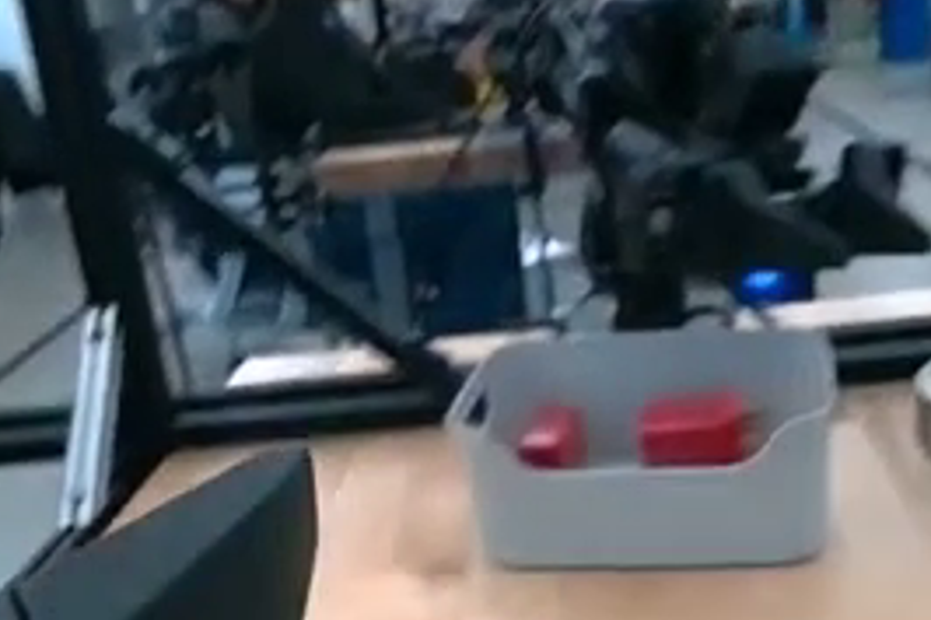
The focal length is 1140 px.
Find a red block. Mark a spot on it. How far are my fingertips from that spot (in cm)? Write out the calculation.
Where the fingertips would meet: pixel (665, 500), depth ~ 10.9 cm
Red block: pixel (694, 425), depth ~ 59.5 cm
Ahead = object depth - fingertip depth = 59.5 - 10.9 = 48.6 cm
Right of the fingertips ~ 6.2 cm
Down from the fingertips ~ 4.4 cm
Straight-line distance = sqrt(ahead**2 + right**2 + down**2) = sqrt(48.6**2 + 6.2**2 + 4.4**2) = 49.2 cm
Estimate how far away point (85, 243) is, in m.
0.761
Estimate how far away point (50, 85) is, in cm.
72.9
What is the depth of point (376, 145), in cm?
211.3
